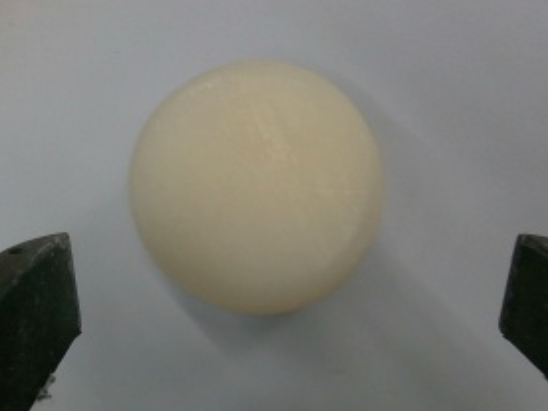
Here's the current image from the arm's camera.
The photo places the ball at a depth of 3.9 in.
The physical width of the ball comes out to 2.4 in.
